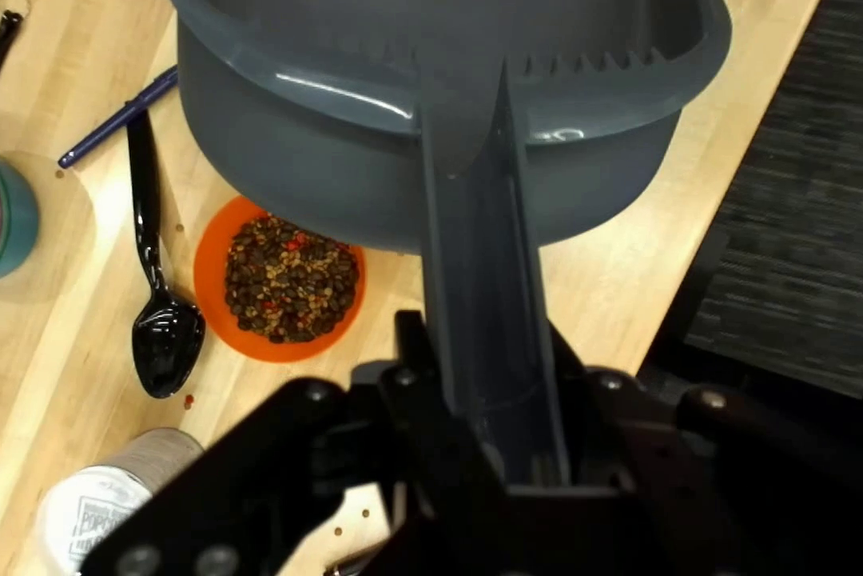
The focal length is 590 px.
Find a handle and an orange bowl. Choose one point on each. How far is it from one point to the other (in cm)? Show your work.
Handle: at (141, 129), depth: about 45.4 cm
Orange bowl: at (268, 353), depth: about 41.6 cm
Difference across the image: about 19.9 cm
Depth difference = 45.4 - 41.6 = 3.8 cm
Total distance = sqrt(difference across the image^2 + depth difference^2) = sqrt(19.9^2 + 3.8^2) = 20.3 cm
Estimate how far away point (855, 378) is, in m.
1.372
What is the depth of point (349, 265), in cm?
41.9
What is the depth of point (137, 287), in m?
0.466
